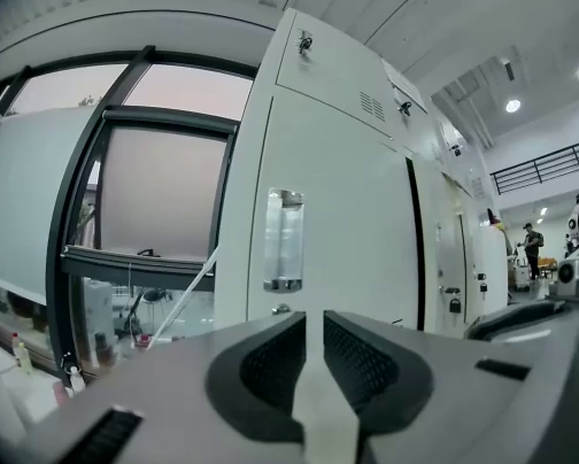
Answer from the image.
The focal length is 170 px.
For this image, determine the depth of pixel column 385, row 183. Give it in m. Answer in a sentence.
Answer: Pixel column 385, row 183 is at a depth of 0.257 metres.
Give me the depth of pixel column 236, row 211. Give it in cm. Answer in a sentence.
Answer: Looking through the camera, pixel column 236, row 211 is about 17.1 centimetres away.
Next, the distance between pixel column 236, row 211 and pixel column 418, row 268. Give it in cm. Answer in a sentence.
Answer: Measured point to point, pixel column 236, row 211 and pixel column 418, row 268 are 31.3 centimetres apart.
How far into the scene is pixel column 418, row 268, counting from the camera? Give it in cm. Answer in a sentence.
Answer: The distance from the camera to pixel column 418, row 268 is 26.1 centimetres.
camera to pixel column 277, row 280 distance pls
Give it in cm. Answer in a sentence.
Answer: From the viewpoint of this photo, pixel column 277, row 280 is 17.4 centimetres away.
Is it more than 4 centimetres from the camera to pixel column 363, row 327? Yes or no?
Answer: yes
